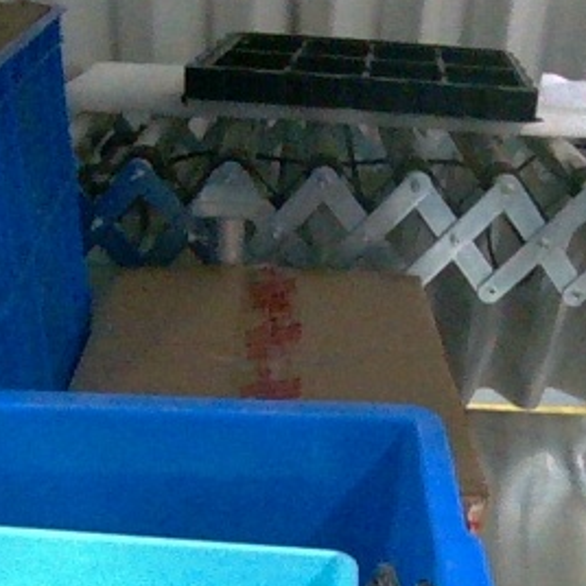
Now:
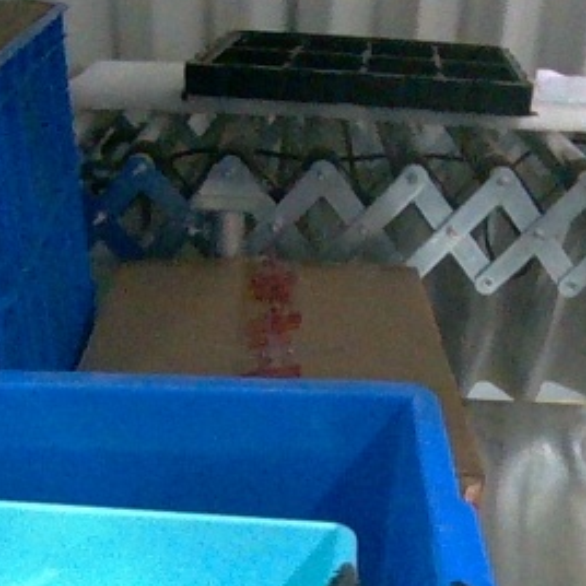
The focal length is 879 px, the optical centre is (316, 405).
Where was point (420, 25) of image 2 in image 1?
[424, 28]
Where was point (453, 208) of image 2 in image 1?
[457, 216]
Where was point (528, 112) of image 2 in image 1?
[532, 118]
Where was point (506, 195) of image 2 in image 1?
[510, 203]
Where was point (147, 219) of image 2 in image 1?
[145, 224]
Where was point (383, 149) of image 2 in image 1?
[386, 154]
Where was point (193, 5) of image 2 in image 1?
[194, 7]
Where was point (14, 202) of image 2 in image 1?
[7, 212]
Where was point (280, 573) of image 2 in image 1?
out of view
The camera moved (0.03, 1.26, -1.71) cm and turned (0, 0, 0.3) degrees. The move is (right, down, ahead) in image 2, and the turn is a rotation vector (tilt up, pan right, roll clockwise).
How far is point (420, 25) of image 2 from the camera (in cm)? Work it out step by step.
In image 1: (424, 28)
Lens distortion: small
With the camera's turn undone = (424, 28) rotated by (0, 0, -0.3) degrees = (422, 27)
Shift in x = 422 - 420 = 2 px, too small to triangulate
Depth by eye ≈ 157.2 cm
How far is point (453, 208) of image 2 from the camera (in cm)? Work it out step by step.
In image 1: (457, 216)
Lens distortion: small
With the camera's turn undone = (457, 216) rotated by (0, 0, -0.3) degrees = (456, 215)
Shift in y = 215 - 208 = 7 px, too small to triangulate
Depth by eye ≈ 110.5 cm
